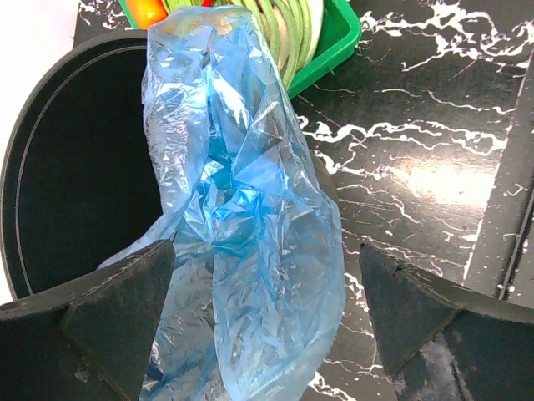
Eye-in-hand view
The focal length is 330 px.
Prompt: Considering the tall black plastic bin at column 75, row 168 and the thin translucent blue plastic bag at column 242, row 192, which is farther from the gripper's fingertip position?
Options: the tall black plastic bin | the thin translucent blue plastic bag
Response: the tall black plastic bin

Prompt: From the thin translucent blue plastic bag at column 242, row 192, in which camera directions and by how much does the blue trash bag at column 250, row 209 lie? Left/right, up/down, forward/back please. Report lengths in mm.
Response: Right by 4 mm, down by 9 mm and forward by 3 mm

